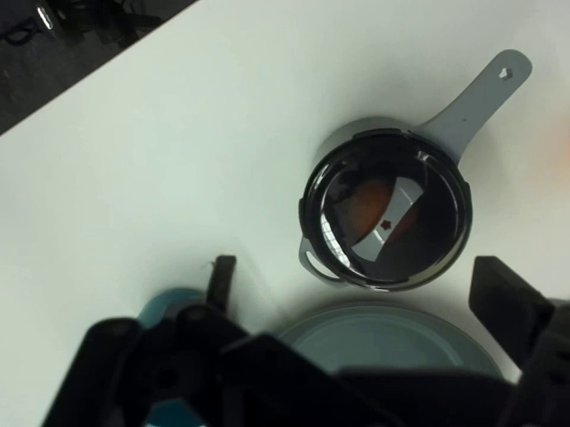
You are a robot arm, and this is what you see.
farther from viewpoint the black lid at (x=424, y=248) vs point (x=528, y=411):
The black lid at (x=424, y=248).
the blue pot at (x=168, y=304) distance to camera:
421 mm.
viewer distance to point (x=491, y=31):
337 mm.
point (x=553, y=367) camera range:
90 mm.
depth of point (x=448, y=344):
430 mm.
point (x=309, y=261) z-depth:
353 mm.
